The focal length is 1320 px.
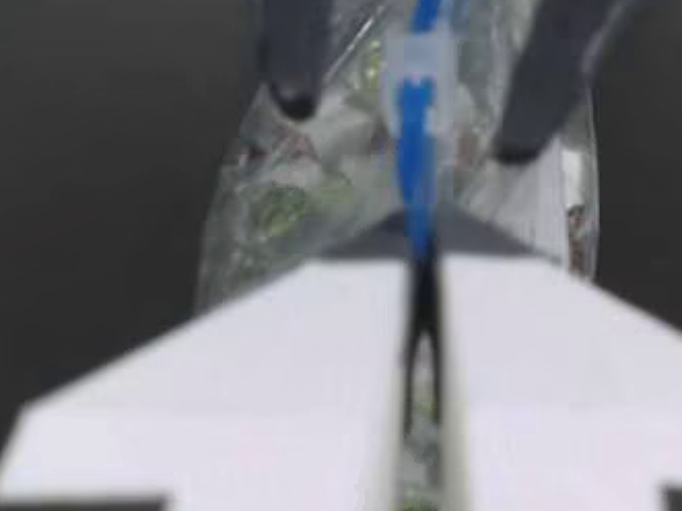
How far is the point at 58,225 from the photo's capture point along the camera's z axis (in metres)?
0.326

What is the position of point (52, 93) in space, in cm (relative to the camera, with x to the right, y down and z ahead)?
(-7.7, -4.4, 35.5)

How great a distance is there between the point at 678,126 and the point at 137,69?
0.489ft

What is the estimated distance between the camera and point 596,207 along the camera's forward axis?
0.322 metres

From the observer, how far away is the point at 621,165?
0.343 metres

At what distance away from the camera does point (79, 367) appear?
0.984ft

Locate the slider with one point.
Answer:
(417,83)

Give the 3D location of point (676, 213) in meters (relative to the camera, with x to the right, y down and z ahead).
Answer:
(0.086, -0.011, 0.333)

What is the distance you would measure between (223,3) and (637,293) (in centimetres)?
14.9

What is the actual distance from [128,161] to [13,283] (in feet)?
0.149

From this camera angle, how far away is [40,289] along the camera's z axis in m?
0.313

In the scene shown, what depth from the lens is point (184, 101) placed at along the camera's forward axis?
1.161 ft

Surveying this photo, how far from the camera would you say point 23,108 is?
13.83 inches

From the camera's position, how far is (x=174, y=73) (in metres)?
0.361
